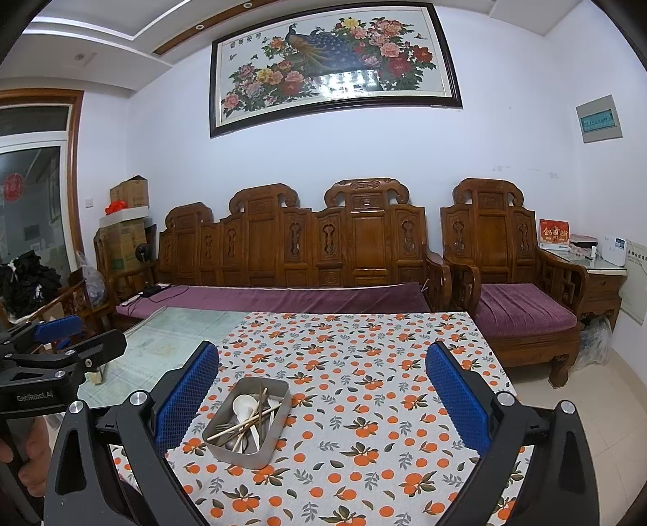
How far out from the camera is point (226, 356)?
69.7 centimetres

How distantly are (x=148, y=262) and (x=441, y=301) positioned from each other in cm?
212.2

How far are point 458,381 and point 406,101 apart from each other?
1.728 metres

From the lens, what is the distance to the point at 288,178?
1646 millimetres

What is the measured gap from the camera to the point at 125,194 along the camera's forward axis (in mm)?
1738

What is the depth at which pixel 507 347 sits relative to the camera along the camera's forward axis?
83.4cm

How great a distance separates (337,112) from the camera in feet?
4.829

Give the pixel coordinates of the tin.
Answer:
(247,452)

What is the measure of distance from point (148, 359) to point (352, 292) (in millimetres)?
1086

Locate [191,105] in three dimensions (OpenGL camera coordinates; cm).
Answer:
(-111.8, 135.4, -166.5)

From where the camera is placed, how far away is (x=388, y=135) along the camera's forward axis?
4.715 feet

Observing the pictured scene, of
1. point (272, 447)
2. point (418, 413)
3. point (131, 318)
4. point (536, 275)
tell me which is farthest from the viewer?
point (131, 318)

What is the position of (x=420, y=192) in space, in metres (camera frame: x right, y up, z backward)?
(0.603, 0.445, -1.474)

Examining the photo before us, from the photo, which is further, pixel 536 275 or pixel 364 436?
pixel 536 275

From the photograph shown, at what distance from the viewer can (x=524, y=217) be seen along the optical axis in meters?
1.271

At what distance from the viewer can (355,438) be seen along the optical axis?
396mm

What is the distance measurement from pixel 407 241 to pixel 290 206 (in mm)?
781
